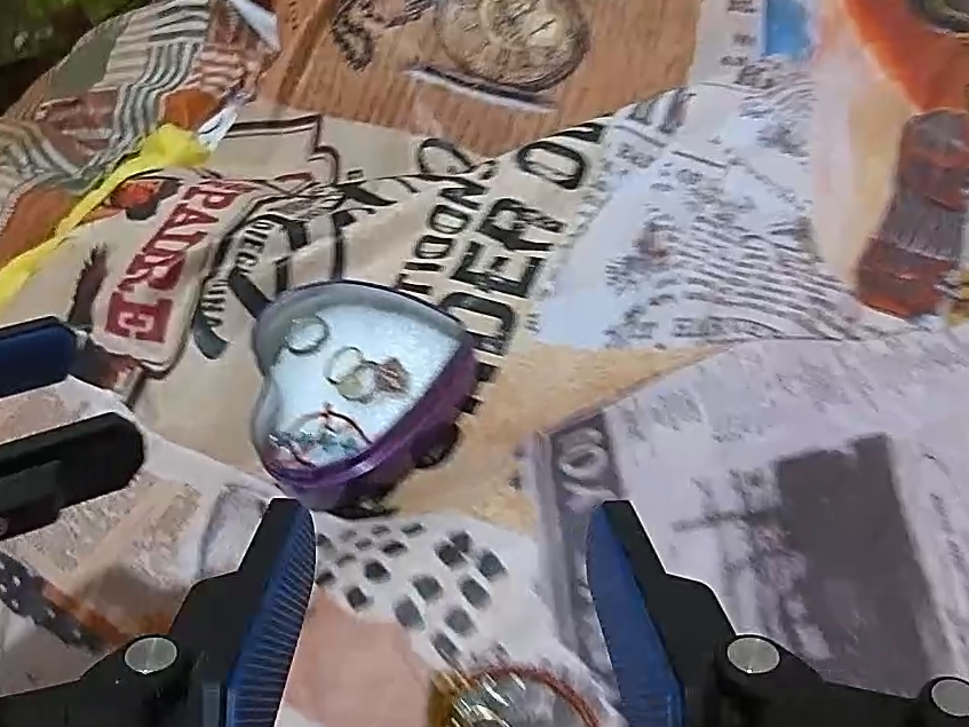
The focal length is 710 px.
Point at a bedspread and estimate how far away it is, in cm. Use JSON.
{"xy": [809, 277], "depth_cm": 30.5}
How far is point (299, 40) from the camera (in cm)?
53.7
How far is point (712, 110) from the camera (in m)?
0.39
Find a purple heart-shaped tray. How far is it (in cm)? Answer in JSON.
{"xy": [437, 409], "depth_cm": 28.9}
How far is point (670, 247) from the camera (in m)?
0.33
